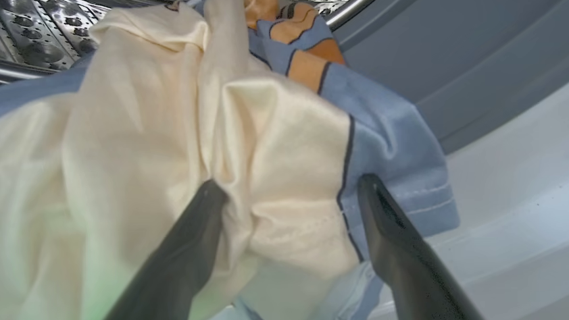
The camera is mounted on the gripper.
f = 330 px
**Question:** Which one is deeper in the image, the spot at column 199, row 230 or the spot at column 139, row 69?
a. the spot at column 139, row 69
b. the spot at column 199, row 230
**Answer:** a

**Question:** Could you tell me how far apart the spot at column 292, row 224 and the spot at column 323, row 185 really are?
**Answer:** 15 mm

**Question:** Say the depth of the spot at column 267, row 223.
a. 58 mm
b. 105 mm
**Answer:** b

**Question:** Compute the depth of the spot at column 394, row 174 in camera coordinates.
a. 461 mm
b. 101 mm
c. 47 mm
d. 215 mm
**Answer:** b

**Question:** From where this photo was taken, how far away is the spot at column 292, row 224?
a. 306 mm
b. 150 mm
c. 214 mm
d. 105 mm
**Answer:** d

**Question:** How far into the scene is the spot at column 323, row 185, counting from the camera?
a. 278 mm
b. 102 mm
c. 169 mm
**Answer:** b

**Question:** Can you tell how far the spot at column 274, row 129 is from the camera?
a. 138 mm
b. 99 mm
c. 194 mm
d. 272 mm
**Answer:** b

